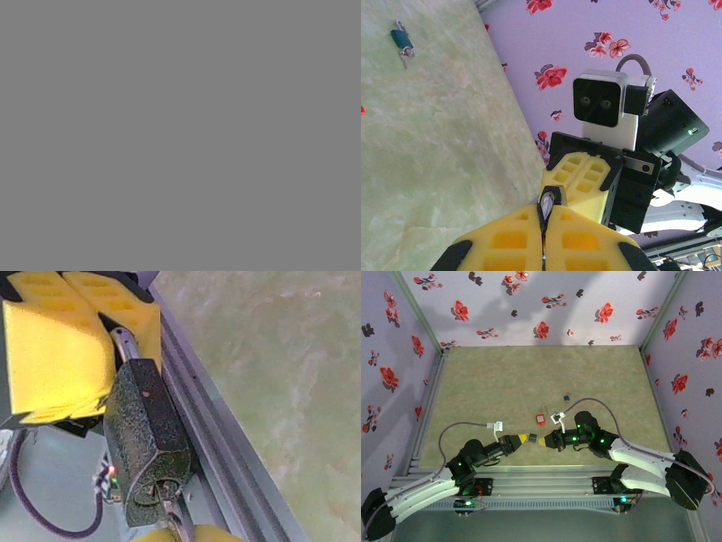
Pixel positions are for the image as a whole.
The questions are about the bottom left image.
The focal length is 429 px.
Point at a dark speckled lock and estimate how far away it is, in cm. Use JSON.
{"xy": [146, 429], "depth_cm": 9.3}
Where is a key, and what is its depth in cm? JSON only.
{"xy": [175, 519], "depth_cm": 9.0}
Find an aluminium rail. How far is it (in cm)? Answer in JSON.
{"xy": [223, 451], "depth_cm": 35.9}
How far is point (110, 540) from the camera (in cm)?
43.0
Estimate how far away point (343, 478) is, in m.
0.256
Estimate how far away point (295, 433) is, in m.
0.299
